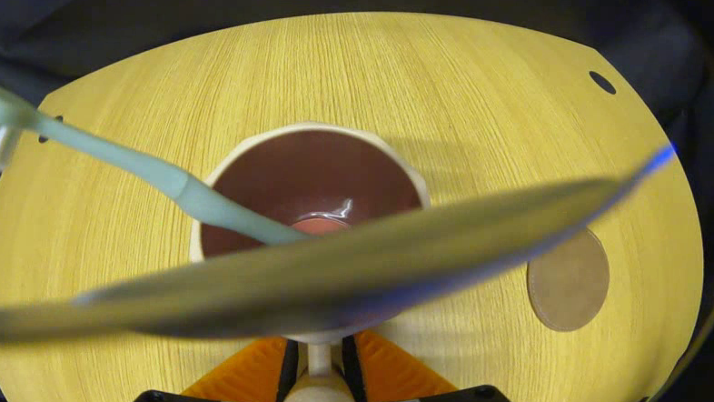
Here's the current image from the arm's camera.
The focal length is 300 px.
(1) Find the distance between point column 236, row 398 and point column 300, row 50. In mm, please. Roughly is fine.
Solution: Around 329 mm.
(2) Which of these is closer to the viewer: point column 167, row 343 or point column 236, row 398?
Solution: Point column 236, row 398.
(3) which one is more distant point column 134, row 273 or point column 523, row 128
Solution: Point column 523, row 128.
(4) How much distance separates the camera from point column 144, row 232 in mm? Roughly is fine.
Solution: Around 174 mm.
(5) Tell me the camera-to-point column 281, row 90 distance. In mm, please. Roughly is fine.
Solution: Around 240 mm.
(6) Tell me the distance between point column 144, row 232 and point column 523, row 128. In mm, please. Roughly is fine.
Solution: Around 335 mm.
